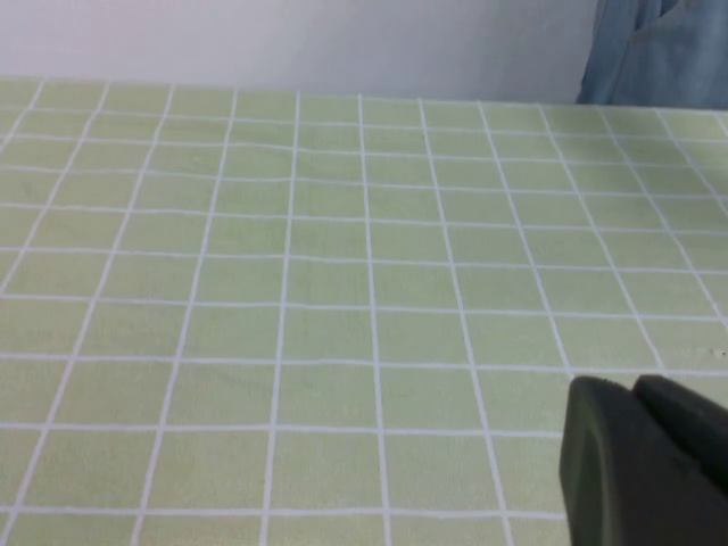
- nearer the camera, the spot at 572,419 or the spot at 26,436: the spot at 572,419
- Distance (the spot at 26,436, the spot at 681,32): 58cm
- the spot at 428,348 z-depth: 35cm
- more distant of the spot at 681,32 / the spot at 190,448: the spot at 681,32
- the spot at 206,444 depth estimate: 30cm
